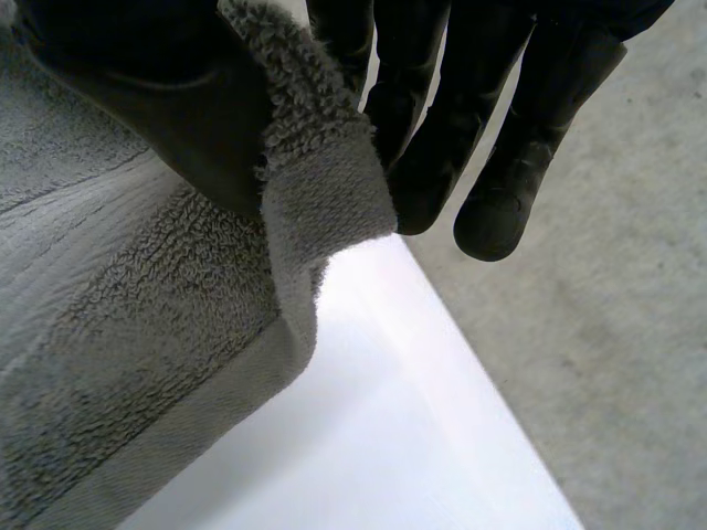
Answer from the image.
Measured from the camera, the closer of point column 418, row 250 and point column 442, row 477 is point column 442, row 477.
Point column 514, row 389 lies at roughly 627 mm from the camera.
The camera is separated from point column 618, row 459 by 556 mm.
The distance between the lens and point column 417, row 483 is 468 mm.
Judging by eye, point column 672, row 504 is 527 mm from the camera.
